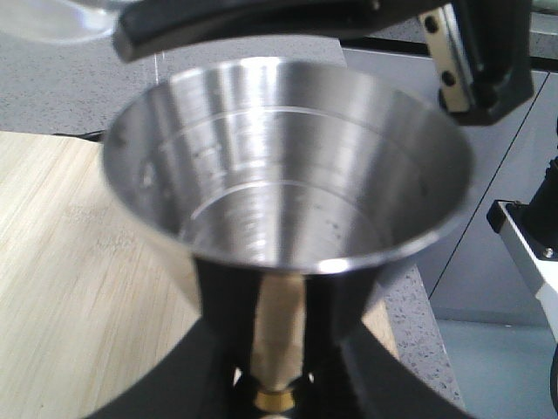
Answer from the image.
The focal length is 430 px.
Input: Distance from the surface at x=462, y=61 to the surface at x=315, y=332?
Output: 7.7 cm
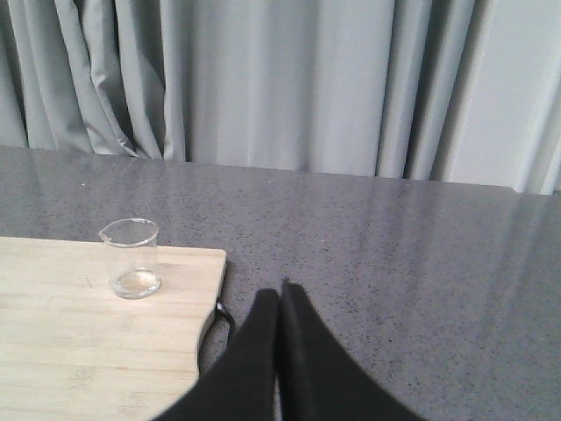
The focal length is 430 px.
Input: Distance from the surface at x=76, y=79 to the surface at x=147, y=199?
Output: 26.4 cm
